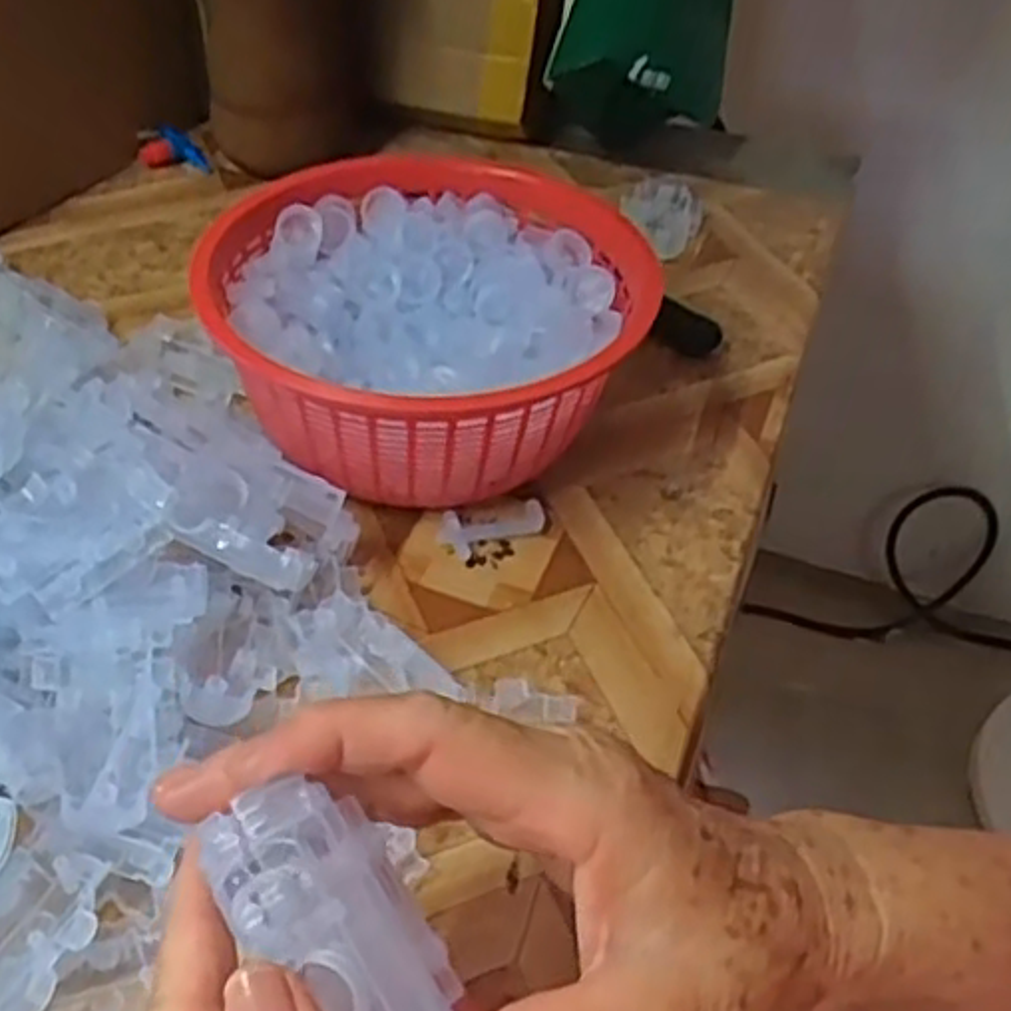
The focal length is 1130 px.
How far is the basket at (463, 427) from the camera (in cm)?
49.7
